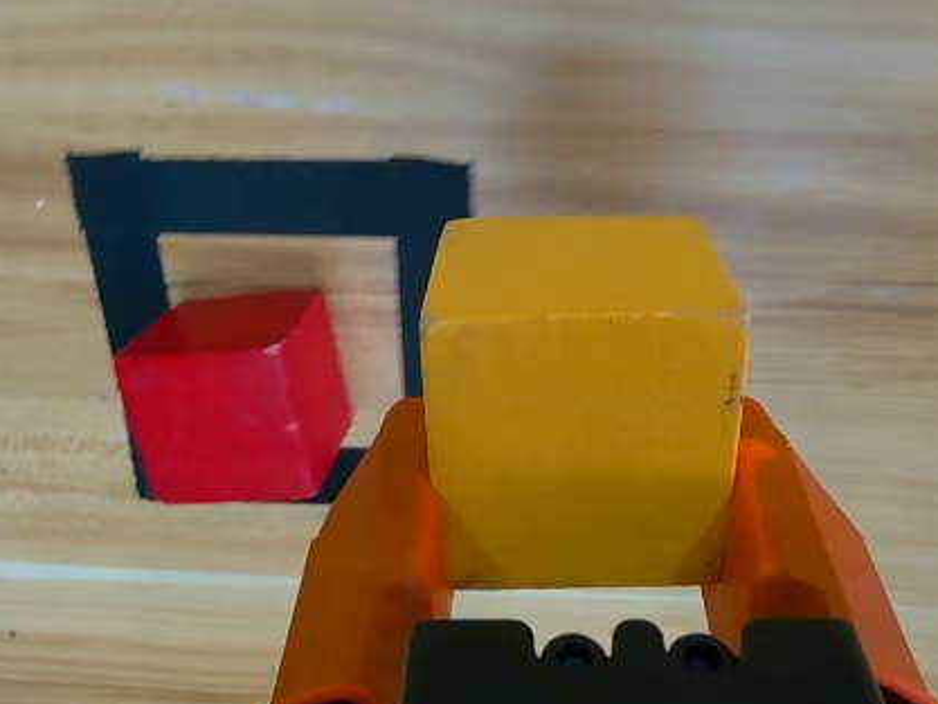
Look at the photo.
When the red cube at (235,396) is moved over to the yellow cube at (583,399), does it end up farther from the camera or closer to it? Answer: closer
Does the red cube at (235,396) have a width smaller than 100mm? Answer: yes
The red cube at (235,396) stays where it is. Does the yellow cube at (583,399) need to be moved left or right to reach it? Answer: left
